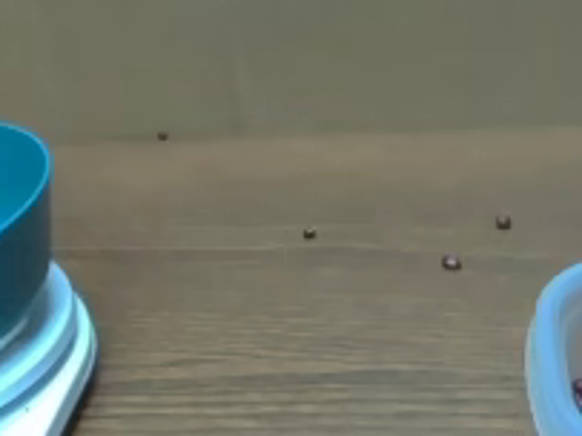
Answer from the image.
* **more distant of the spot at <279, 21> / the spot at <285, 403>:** The spot at <279, 21>
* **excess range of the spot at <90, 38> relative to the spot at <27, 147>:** 224 millimetres
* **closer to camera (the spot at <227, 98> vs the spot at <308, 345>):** The spot at <308, 345>
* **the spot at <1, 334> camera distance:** 361 millimetres
